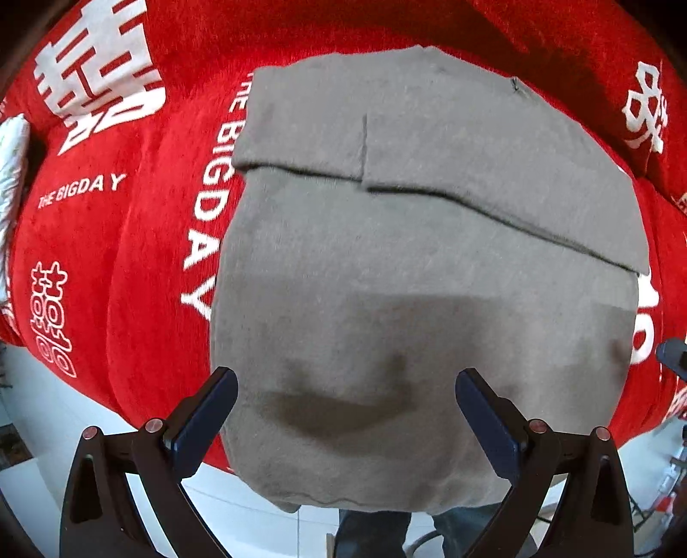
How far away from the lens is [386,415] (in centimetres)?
16.0

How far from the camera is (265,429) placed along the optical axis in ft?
0.545

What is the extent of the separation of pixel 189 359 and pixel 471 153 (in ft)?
0.946

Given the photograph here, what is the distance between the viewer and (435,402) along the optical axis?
0.515 feet

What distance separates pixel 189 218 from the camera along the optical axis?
0.630ft

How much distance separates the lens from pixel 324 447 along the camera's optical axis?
164 mm

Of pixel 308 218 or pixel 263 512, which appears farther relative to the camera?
pixel 263 512

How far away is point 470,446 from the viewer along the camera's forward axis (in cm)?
15.3

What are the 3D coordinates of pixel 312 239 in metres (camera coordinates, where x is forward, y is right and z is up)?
(0.178, -0.022, 0.035)

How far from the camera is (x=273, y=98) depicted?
19.3 cm

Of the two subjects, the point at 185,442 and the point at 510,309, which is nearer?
the point at 185,442

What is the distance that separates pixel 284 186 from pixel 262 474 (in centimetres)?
23.1

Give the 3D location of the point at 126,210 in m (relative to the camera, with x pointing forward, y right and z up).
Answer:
(0.216, -0.250, 0.093)

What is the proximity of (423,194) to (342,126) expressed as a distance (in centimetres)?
9.3

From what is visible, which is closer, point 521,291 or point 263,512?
point 521,291

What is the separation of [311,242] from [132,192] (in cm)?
24.4

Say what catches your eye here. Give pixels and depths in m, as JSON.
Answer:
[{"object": "red blanket", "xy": [129, 241], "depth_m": 0.205}, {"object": "grey garment", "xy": [421, 266], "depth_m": 0.170}]

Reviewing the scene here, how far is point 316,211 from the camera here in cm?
18.2
